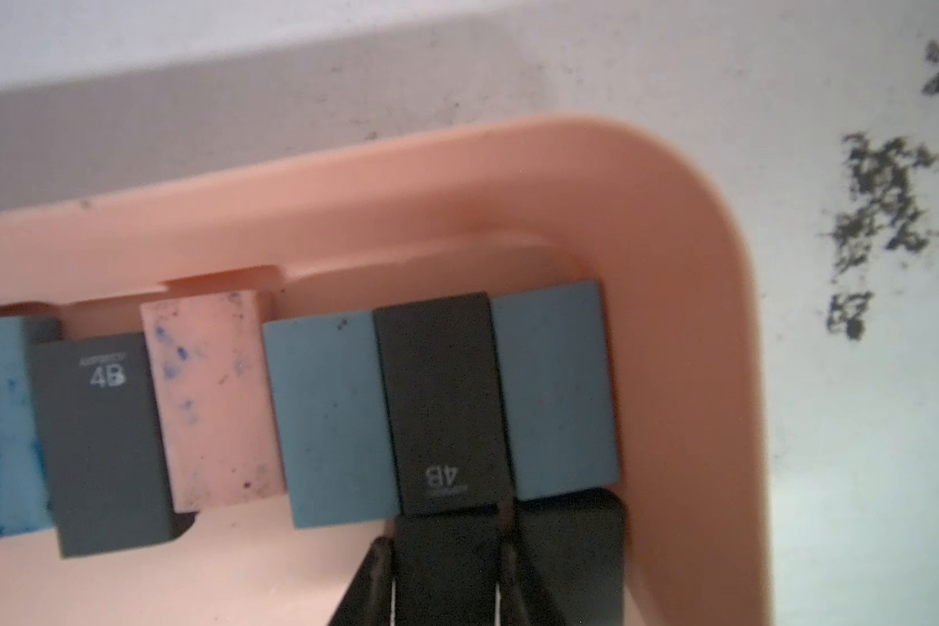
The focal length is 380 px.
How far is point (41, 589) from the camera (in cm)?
9.5
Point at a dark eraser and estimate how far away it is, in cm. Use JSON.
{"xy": [444, 596], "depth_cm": 8.8}
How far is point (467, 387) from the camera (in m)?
0.084
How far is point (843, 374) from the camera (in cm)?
9.9
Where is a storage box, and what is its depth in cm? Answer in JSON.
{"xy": [717, 282], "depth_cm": 5.7}
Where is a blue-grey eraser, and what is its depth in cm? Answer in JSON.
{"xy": [325, 414], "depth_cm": 8.4}
